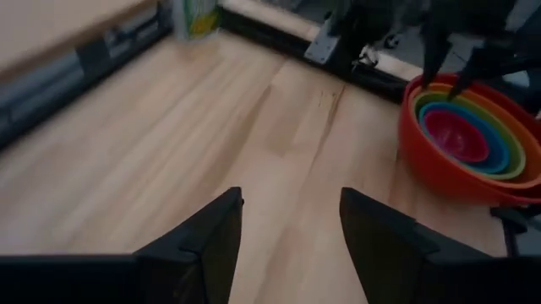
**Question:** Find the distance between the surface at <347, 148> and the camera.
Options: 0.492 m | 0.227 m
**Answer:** 0.492 m

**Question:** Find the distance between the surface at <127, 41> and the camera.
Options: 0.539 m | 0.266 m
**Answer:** 0.539 m

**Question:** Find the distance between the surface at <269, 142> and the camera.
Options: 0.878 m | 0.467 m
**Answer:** 0.467 m

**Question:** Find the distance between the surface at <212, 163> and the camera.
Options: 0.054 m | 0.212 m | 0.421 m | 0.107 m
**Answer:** 0.421 m

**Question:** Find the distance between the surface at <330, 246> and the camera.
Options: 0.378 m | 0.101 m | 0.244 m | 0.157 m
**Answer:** 0.378 m

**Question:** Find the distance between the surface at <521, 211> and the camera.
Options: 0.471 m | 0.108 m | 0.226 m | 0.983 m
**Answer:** 0.471 m

